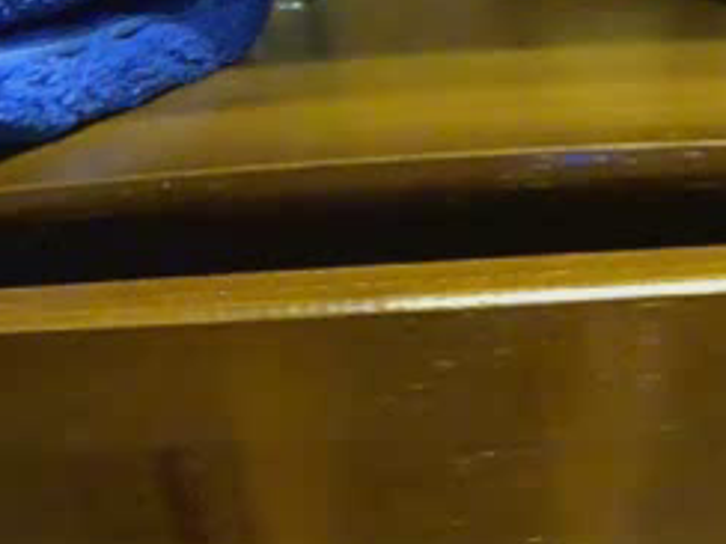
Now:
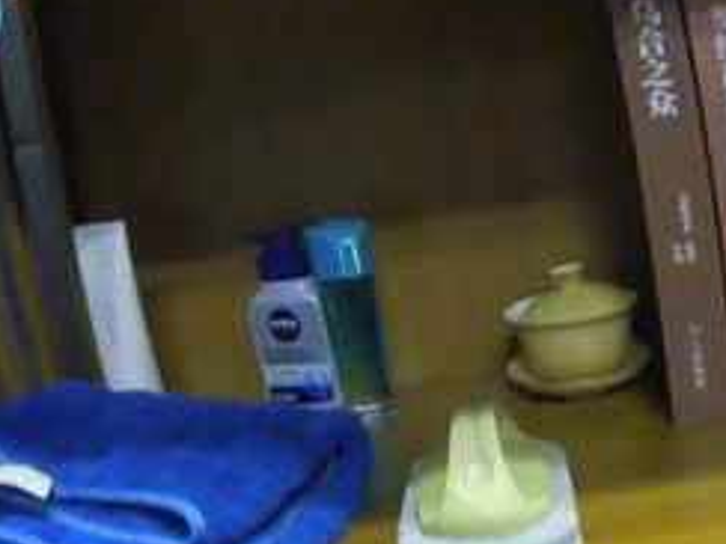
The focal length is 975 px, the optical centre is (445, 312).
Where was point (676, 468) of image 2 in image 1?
[723, 34]
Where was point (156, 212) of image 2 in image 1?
out of view
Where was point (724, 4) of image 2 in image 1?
out of view
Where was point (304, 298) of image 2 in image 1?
out of view
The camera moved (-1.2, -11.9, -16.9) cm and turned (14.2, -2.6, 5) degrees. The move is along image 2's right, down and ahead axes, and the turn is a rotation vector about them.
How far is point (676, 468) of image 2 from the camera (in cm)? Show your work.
Match in image 1: (723, 34)
Lens distortion: too large to triangulate
Depth: about 45.4 cm
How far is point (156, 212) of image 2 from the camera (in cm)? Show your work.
Match in image 1: out of view, so can't triangulate
Depth: about 66.8 cm
